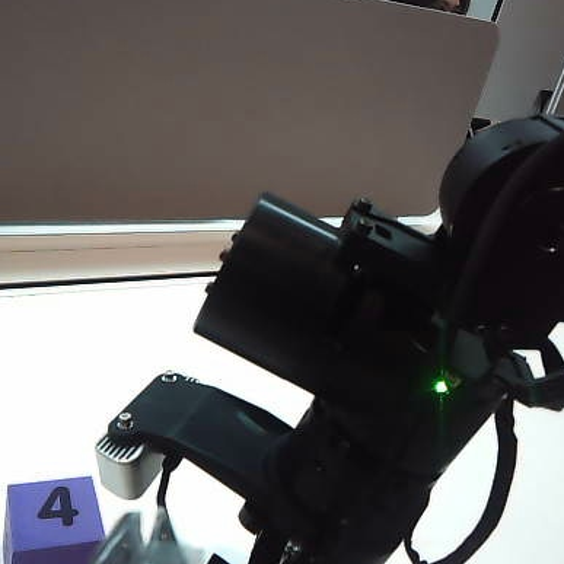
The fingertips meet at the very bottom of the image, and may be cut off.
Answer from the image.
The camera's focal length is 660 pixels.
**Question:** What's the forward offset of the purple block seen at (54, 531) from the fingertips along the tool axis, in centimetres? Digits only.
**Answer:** 19.0

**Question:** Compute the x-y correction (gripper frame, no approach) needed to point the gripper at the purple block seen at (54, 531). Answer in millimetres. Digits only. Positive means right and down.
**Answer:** [-80, 226]

